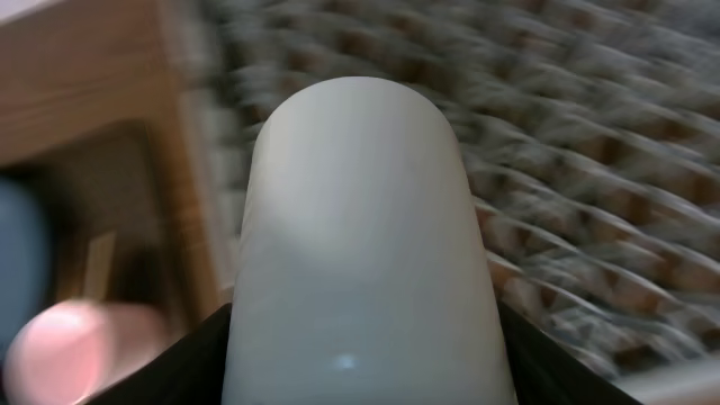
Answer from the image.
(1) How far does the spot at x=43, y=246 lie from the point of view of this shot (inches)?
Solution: 15 inches.
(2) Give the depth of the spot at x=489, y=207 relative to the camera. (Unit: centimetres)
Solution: 33 centimetres.
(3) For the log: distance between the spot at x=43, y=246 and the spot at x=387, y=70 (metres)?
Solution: 0.41 metres.
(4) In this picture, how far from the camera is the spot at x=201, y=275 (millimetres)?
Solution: 364 millimetres.
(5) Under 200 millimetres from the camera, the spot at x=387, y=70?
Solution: No.
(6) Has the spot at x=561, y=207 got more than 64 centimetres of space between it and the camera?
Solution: No.
